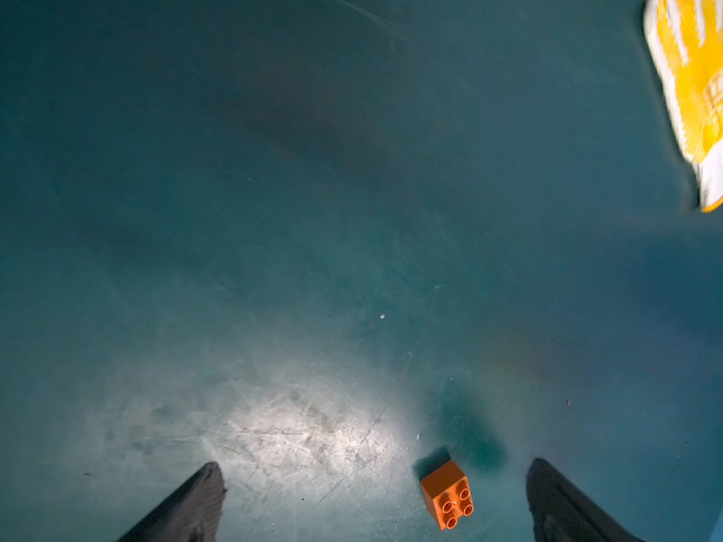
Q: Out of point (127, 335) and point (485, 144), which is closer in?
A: Point (127, 335)
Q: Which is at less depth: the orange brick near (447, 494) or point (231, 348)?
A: Point (231, 348)
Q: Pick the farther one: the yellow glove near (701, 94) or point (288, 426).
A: The yellow glove near (701, 94)
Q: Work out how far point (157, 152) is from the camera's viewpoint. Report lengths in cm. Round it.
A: 15 cm
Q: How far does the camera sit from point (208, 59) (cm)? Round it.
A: 15 cm
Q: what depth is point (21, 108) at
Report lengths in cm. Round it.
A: 13 cm
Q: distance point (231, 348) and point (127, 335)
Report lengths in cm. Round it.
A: 5 cm
